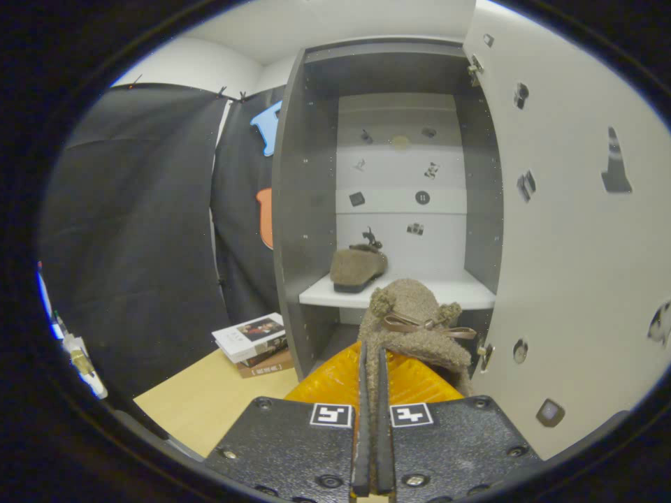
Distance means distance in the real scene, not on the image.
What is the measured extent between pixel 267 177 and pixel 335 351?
868mm

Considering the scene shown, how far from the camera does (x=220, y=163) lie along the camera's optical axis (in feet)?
3.32

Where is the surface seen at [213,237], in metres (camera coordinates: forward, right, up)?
(1.060, -0.630, 0.089)

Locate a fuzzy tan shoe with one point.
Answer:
(412,325)

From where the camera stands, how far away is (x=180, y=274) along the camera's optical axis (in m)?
0.87

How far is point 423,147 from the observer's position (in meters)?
0.53

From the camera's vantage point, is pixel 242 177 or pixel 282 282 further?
pixel 242 177

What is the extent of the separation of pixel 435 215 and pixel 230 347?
68.2 cm

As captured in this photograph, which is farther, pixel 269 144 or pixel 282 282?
pixel 269 144

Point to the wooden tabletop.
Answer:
[207,405]

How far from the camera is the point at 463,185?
1.660 ft

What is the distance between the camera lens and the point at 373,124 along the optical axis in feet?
1.83

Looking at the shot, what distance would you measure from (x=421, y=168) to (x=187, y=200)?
991mm

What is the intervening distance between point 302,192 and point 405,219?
0.29 m

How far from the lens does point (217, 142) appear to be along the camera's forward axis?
101.1 centimetres

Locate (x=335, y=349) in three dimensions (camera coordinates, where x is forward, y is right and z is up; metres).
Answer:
(0.517, -0.006, -0.276)

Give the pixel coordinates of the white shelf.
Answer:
(453,293)

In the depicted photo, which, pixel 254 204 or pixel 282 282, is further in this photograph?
pixel 254 204

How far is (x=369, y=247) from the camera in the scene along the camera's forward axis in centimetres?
50.0

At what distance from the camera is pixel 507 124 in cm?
20.0

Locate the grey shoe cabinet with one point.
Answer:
[305,209]
